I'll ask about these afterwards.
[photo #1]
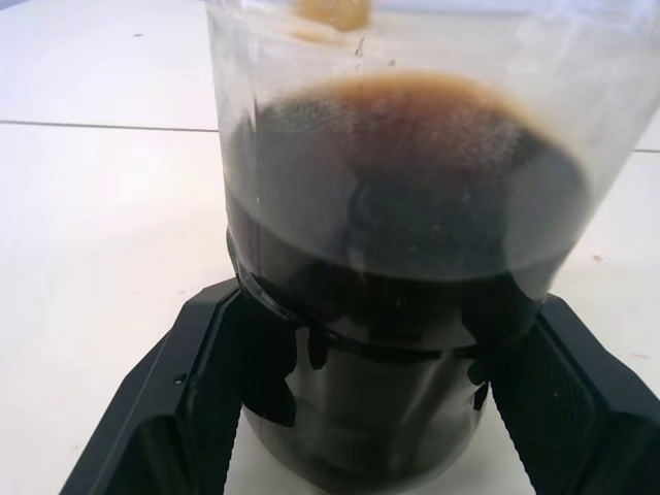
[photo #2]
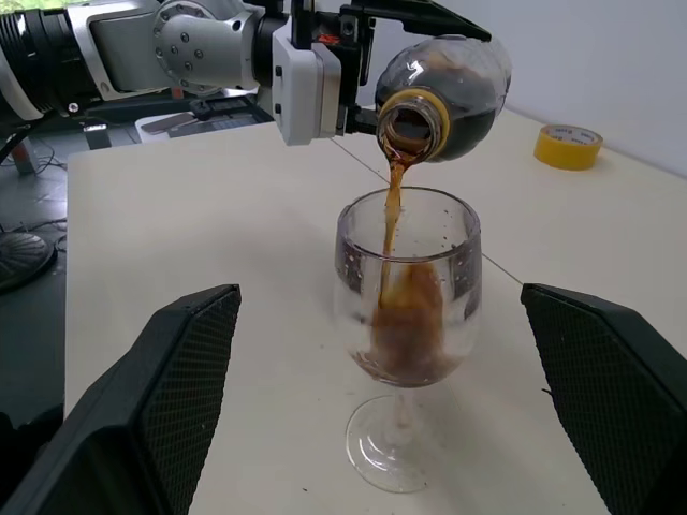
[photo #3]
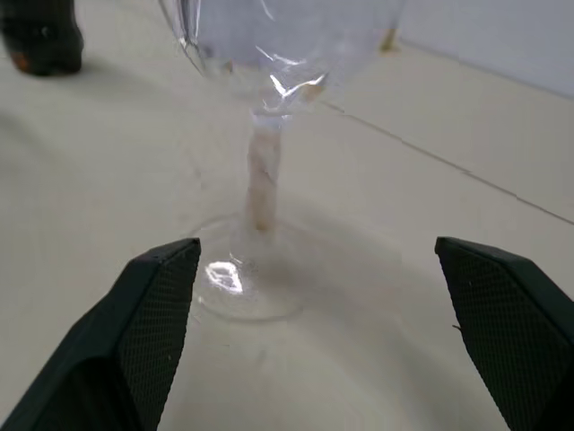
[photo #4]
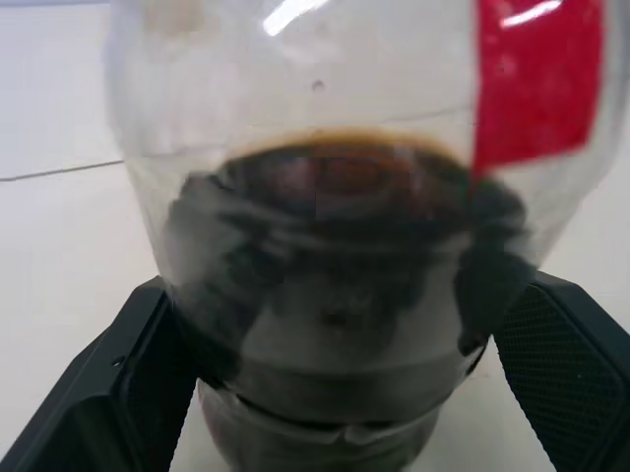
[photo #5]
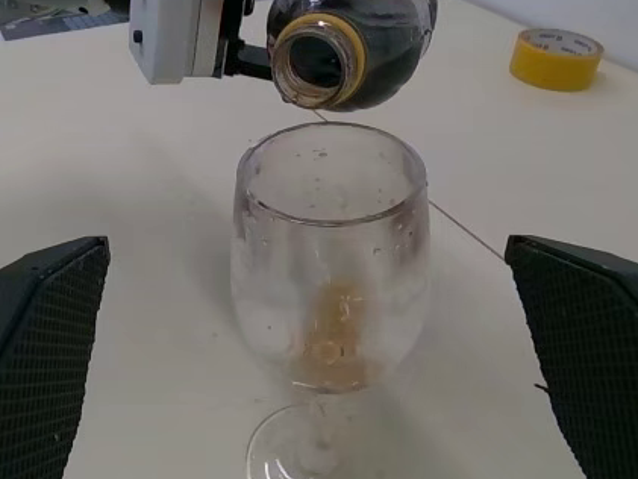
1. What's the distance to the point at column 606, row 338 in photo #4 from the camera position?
6.4 cm, roughly.
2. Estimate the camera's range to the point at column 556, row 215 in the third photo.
About 26.0 cm.
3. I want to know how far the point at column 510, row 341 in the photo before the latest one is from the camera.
That's 8.1 cm.
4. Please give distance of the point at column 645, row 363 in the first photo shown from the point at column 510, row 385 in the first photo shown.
approx 7.6 cm
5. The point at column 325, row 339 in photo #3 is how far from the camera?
About 14.7 cm.
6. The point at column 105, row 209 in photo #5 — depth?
Approximately 40.8 cm.
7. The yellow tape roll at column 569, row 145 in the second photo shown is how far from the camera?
Somewhere near 55.2 cm.
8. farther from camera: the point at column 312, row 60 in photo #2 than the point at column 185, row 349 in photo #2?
Yes.
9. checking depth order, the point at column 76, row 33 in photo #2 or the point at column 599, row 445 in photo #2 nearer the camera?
It's the point at column 599, row 445 in photo #2.
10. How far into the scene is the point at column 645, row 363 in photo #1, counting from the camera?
Somewhere near 12.2 cm.
